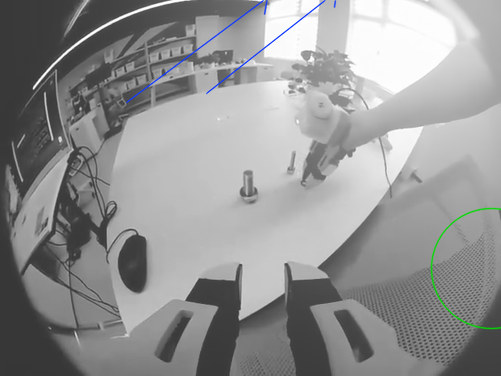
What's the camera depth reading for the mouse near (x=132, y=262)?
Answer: 0.204 meters
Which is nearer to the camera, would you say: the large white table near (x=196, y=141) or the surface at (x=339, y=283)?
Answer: the surface at (x=339, y=283)
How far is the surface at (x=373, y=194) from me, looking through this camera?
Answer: 0.355 meters
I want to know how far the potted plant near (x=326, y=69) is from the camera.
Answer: 0.727 meters
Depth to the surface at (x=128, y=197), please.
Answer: 0.330 meters
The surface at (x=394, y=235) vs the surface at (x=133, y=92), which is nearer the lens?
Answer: the surface at (x=394, y=235)
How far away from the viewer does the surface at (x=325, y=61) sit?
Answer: 0.735 meters
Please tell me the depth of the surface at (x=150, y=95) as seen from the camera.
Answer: 3.512 meters
